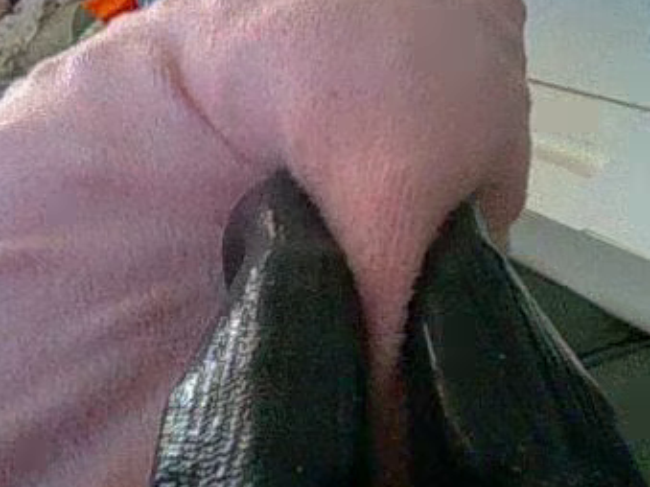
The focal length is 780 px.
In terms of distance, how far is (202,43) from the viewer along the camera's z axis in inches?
4.36

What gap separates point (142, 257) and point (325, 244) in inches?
1.68

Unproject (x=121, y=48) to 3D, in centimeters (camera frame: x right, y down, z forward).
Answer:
(-3.3, -3.1, 12.1)

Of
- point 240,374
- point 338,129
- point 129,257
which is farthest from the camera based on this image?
point 129,257

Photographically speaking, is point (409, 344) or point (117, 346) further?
point (117, 346)

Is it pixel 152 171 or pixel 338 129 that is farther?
pixel 152 171

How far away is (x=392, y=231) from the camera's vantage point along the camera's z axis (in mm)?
73

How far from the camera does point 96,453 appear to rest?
90 millimetres

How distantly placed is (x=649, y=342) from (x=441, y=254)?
0.508 metres

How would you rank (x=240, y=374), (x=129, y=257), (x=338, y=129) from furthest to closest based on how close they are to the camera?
(x=129, y=257) > (x=338, y=129) > (x=240, y=374)

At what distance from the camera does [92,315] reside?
102mm

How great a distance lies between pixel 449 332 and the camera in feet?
0.212

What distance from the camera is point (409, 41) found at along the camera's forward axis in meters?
0.090

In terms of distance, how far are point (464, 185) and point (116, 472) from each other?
4.9 centimetres

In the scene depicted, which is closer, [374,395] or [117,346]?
[374,395]

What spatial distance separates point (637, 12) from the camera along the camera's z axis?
1.470 ft

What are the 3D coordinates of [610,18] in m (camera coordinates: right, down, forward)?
(0.171, -0.135, 0.462)

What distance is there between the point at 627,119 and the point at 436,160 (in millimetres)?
408

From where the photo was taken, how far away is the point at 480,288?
0.067m

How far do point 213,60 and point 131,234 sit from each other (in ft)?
0.088

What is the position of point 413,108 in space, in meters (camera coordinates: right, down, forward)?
(0.009, -0.014, 0.083)

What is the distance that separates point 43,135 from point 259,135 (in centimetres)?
4.0

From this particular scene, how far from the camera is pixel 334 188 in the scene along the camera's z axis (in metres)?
0.079
